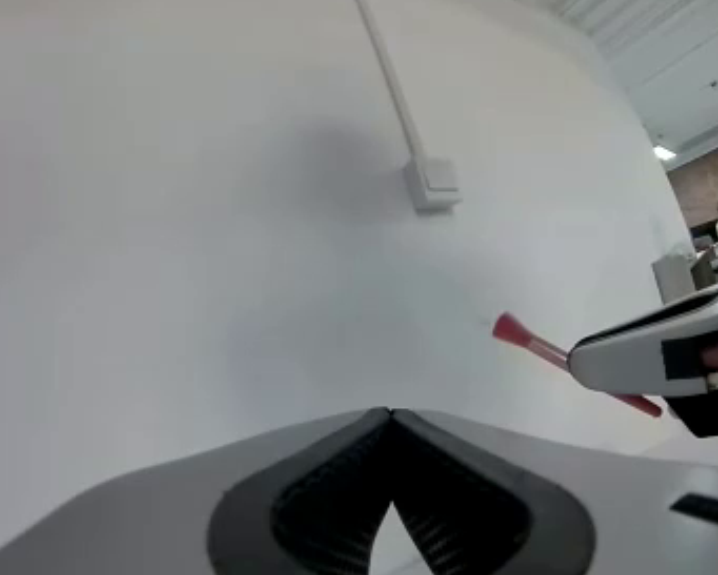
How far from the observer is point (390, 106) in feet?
1.811

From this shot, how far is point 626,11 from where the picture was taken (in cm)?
122.9

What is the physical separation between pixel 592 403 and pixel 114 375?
0.877 m

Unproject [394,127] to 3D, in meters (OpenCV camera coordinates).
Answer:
(0.063, -0.298, 0.543)

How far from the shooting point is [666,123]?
2.580 metres

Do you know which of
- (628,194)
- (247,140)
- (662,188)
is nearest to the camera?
(247,140)

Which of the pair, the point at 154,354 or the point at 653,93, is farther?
the point at 653,93

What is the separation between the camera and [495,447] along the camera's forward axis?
81 millimetres

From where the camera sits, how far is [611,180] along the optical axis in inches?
35.97

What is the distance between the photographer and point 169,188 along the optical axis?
382 mm

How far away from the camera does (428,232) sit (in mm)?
519

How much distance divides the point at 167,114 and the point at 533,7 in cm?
184.4

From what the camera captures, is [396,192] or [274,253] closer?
[274,253]

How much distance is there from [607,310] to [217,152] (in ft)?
3.101

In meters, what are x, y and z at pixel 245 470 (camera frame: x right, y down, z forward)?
(-0.029, 0.047, 0.075)

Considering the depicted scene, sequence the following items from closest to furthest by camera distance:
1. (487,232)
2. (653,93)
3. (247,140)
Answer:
1. (247,140)
2. (487,232)
3. (653,93)

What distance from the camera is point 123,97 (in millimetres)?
373

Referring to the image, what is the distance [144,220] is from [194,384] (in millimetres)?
212

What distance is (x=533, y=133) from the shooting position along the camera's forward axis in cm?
74.4

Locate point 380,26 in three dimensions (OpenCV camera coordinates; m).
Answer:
(0.036, -0.610, 0.601)

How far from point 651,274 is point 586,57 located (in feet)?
4.345

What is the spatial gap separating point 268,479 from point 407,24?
92.7cm
